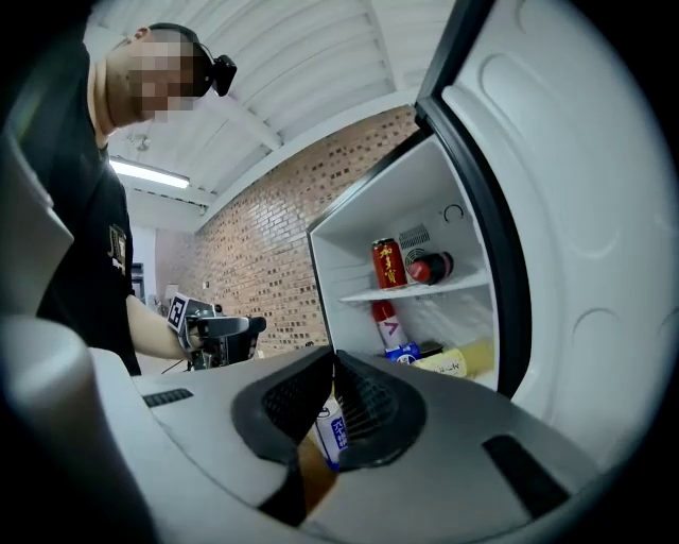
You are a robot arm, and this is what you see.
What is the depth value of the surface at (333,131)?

about 4 ft

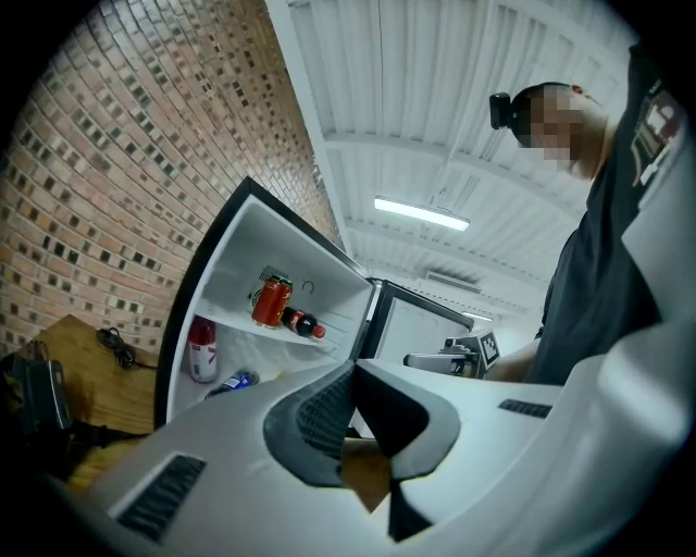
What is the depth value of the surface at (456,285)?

about 11 ft

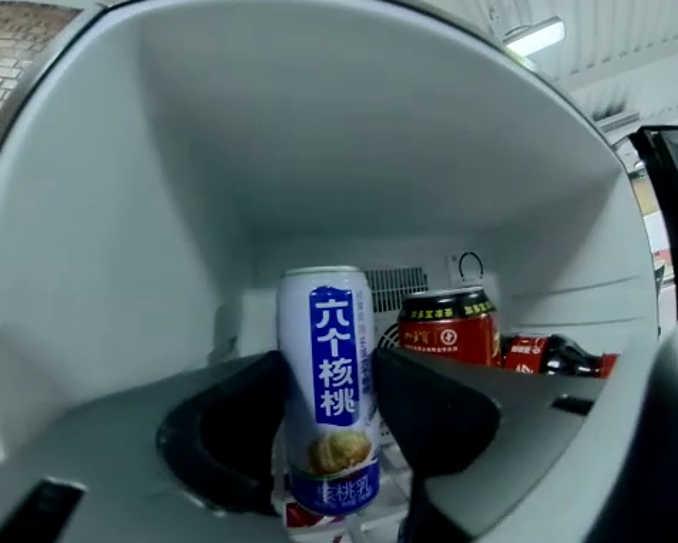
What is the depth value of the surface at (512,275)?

about 1 ft

